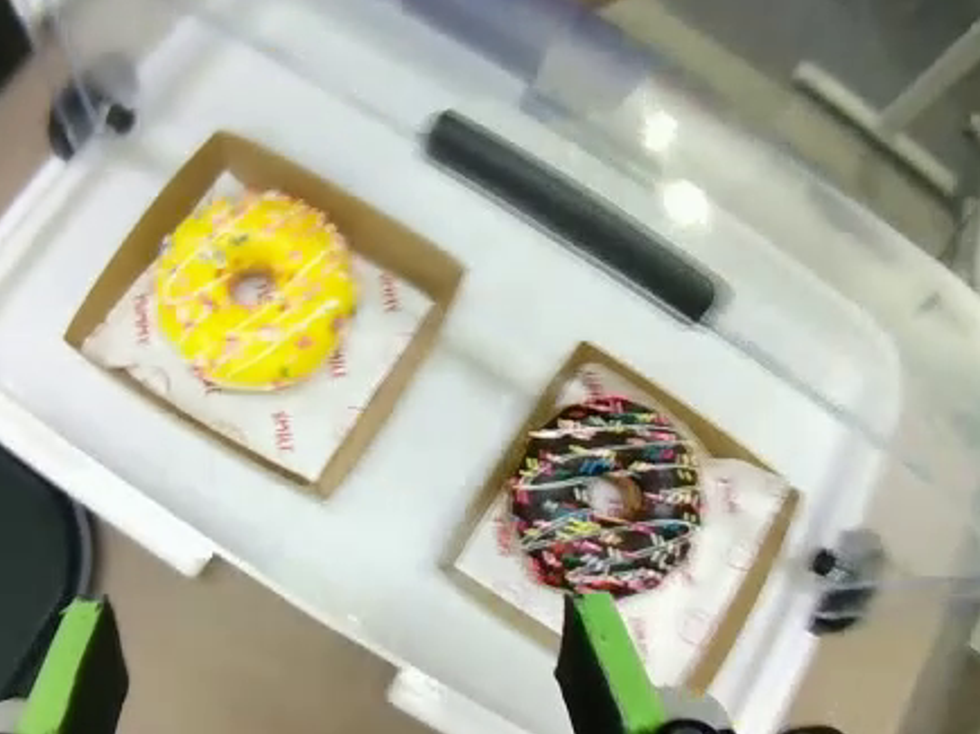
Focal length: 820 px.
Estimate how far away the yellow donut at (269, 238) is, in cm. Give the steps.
True size ≈ 8.9 cm
Edges: (156, 306), (352, 278)
Size in pixels = √((352 - 156)² + (306 - 278)²) = 198 px
Distance from the camera = focal length × true size / size in pixels = 820 × 8.9 / 198 = 36.9 cm
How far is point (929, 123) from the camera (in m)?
1.50
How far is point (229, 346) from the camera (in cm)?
34.8
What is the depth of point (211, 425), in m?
0.36
